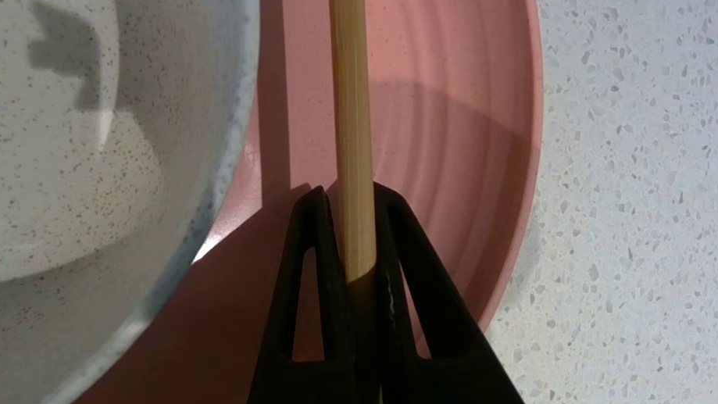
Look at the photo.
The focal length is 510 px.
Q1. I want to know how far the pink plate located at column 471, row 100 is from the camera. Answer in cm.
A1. 13.6cm

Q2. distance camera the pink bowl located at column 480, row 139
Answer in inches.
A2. 5.3in

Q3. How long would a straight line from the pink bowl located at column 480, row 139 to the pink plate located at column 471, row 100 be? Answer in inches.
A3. 0.4in

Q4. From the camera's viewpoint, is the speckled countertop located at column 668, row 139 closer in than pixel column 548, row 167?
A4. no

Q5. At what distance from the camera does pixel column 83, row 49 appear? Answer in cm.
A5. 10.6cm

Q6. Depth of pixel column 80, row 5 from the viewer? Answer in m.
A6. 0.105m

